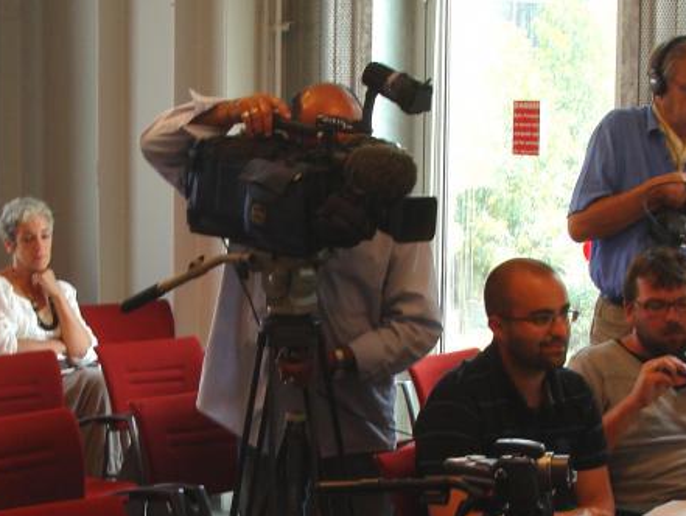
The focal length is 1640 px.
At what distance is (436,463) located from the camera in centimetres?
352

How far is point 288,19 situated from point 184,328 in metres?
1.31

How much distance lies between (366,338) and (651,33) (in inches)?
78.3

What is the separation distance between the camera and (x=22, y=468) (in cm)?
405

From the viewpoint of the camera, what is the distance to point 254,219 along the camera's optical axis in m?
3.61

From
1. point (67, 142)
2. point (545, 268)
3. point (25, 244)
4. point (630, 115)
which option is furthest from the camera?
point (67, 142)

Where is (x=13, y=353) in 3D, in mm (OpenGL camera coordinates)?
(-1109, -321, -5491)

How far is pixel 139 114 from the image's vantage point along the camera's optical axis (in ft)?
22.4

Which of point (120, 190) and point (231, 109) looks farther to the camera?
point (120, 190)

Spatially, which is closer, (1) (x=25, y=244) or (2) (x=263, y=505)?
(2) (x=263, y=505)

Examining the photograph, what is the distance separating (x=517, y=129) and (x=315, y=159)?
2.70 m

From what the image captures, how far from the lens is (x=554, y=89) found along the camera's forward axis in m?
6.15

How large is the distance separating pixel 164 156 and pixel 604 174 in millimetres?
1316

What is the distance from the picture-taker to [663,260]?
4043mm

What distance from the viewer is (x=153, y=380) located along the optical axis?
5.20 m

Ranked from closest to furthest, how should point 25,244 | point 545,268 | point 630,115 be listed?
1. point 545,268
2. point 630,115
3. point 25,244

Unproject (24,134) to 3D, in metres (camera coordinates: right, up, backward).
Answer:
(-1.46, 0.56, -7.53)

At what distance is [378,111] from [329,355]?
9.44 ft

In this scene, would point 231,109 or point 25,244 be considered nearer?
point 231,109

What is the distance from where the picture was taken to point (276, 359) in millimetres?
3732

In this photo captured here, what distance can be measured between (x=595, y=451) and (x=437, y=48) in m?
3.11

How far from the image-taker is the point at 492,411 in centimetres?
361

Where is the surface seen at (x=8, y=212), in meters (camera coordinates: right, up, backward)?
(-1.30, 0.18, -6.36)
